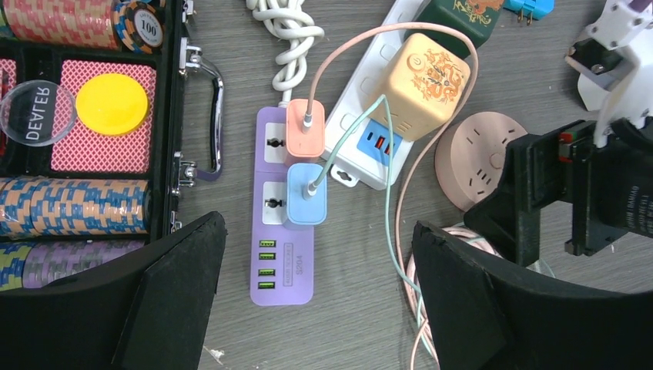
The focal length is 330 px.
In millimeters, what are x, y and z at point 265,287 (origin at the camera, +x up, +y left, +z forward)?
(-77, 46, 252)

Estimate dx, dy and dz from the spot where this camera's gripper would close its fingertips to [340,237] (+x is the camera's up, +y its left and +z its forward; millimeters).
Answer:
(-28, -16, 152)

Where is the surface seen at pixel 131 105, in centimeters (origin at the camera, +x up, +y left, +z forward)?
(6.1, 15.0, 25.4)

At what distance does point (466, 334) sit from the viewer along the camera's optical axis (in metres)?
0.093

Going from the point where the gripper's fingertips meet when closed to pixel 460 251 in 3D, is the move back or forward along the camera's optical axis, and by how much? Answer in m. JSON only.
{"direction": "back", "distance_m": 0.049}

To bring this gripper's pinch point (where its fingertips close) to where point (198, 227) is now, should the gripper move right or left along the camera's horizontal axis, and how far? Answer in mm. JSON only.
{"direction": "left", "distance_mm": 44}

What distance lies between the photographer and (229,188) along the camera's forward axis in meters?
0.288

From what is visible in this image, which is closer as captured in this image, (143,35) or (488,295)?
(488,295)

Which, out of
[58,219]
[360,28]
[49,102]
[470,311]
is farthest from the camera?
[360,28]

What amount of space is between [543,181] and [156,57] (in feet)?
0.991

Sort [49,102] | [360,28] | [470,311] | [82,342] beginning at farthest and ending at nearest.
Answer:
1. [360,28]
2. [49,102]
3. [470,311]
4. [82,342]

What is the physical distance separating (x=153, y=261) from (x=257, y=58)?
265 millimetres

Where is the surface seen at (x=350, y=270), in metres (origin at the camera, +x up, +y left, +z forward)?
(-0.075, -0.022, 0.298)

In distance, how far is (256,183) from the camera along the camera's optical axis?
26.5 centimetres

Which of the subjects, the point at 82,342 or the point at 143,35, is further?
the point at 143,35

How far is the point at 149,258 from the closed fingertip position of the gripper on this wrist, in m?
0.074

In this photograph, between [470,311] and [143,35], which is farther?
[143,35]

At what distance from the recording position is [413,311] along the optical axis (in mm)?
302

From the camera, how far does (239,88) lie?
12.00 inches

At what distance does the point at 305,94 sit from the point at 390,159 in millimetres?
105

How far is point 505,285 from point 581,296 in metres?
0.015

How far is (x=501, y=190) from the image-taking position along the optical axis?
0.805ft

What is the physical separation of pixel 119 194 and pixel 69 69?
117 mm

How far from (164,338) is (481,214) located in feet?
0.865

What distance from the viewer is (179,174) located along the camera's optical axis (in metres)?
0.246

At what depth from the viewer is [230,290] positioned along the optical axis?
27.3 cm

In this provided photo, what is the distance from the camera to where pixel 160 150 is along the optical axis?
0.241 meters
